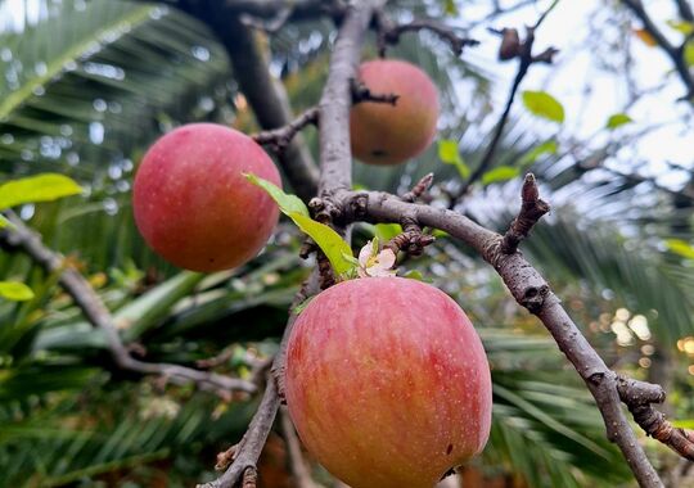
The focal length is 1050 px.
For a two-finger grasp, how wide is the red apple near (204, 198)? Roughly is fine. Looks like 72 mm.
How far should the jaws open to grab the thin twig near (417, 26)? Roughly is fine. I'd put it at 8 mm.
Say how far the green leaf near (327, 242) is from the red apple near (204, 198). Roughly is fine. I get 102 mm.
How far away does the red apple near (204, 198) sit from the point where this was shot? Roughly is fine. 505 mm.
